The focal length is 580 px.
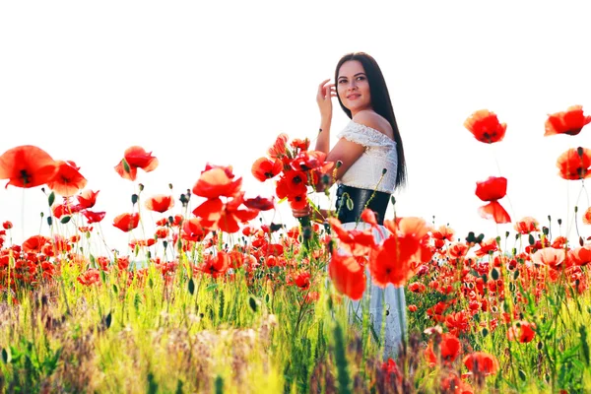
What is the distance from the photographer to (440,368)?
1567 millimetres

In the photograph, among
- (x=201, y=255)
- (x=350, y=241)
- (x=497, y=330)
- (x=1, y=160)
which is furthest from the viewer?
(x=201, y=255)

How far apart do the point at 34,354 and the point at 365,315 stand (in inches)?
44.7

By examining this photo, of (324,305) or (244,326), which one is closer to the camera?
(324,305)

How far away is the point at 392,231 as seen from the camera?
5.60ft

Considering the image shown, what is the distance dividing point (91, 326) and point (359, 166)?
1828mm

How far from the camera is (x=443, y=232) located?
14.8ft

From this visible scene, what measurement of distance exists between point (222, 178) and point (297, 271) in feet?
6.81

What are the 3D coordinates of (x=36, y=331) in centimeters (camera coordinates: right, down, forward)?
(-94, 49, 212)

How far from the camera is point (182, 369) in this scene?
1.58 metres

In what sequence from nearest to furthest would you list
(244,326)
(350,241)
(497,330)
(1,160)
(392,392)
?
(392,392) → (350,241) → (1,160) → (244,326) → (497,330)

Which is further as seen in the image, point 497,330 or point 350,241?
point 497,330

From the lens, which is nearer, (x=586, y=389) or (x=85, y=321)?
(x=586, y=389)

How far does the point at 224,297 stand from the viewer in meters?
3.02

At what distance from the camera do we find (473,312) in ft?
12.4

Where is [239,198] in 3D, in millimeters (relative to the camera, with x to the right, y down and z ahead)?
(-190, 5, 1994)

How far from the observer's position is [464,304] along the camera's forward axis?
170 inches

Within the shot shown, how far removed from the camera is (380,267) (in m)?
1.75

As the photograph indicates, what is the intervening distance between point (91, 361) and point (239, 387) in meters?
0.51

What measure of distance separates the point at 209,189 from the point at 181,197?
474mm

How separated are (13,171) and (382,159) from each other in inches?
77.9

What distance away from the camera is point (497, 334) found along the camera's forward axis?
3.37m

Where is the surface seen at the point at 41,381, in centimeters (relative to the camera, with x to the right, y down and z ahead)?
(-71, 52, 163)
